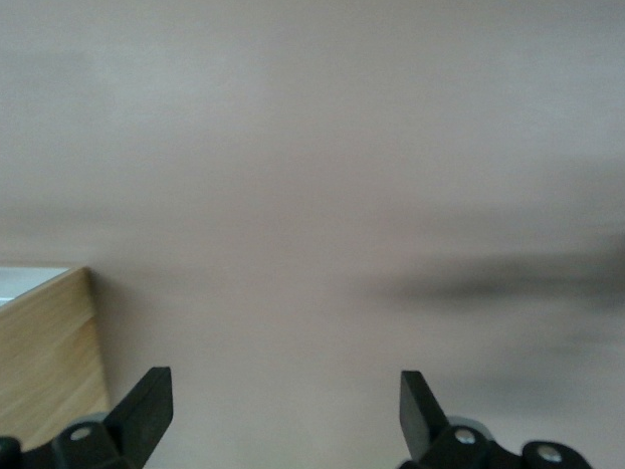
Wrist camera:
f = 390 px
the spot at pixel (x=412, y=100) compared to the spot at pixel (x=593, y=389), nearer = The spot at pixel (x=412, y=100).
Euclidean the spot at pixel (x=183, y=145)–the spot at pixel (x=208, y=270) = 16.5 centimetres.
measured depth of the spot at pixel (x=183, y=145) = 47.8 centimetres.
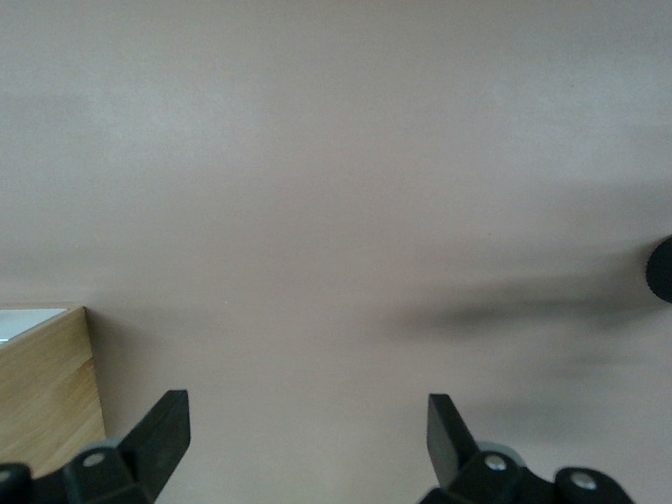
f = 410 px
the spot at pixel (x=274, y=113) compared to the spot at pixel (x=109, y=376), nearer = The spot at pixel (x=274, y=113).
Euclidean the spot at pixel (x=85, y=475)–the spot at pixel (x=376, y=282) = 44.5 centimetres.
measured depth of the spot at pixel (x=85, y=475) = 10.2 centimetres.
